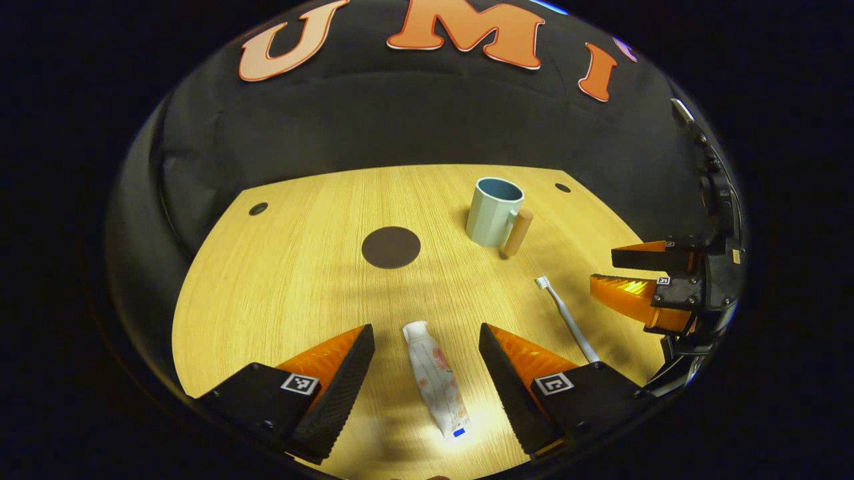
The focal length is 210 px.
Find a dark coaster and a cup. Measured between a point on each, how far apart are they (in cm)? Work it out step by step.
Dark coaster: pixel (392, 244), depth ≈ 30.8 cm
Cup: pixel (499, 221), depth ≈ 27.0 cm
Gap in the image plane ≈ 15.0 cm
Depth gap = 30.8 - 27.0 = 3.8 cm
Straight-line distance = sqrt(gap in the image plane^2 + depth gap^2) = sqrt(15.0^2 + 3.8^2) = 15.5 cm
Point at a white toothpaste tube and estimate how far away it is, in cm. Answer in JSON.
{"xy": [434, 375], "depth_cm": 16.1}
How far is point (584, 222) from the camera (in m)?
0.377
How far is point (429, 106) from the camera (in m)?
0.382
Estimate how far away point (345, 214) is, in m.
0.360
